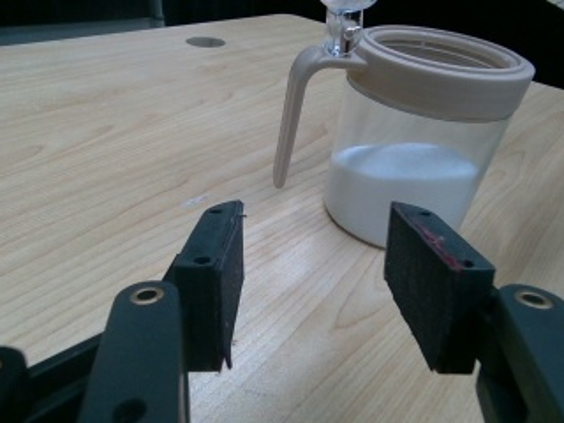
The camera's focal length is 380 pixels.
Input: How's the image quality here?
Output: It's a bit soft and grainy, but the main objects are easy to make out.
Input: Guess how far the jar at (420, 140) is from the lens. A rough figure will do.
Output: Roughly 0.16 m.
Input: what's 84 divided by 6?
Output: It's 14.
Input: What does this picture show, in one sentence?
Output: An open gripper in front of a clear, beige-rimmed container holding a white substance on a wood-grain table.
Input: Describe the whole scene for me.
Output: Two dark gripper fingers reach in from the bottom of the frame over a light wood-grain tabletop. Between and beyond them is a clear container with a beige rim and handle, partly filled with something white. A round hole in the tabletop is visible toward the back.
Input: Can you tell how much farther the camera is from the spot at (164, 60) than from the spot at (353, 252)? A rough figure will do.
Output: Roughly 0.21 m.
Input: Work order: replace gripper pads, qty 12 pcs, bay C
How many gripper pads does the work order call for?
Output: It calls for 12 pcs.
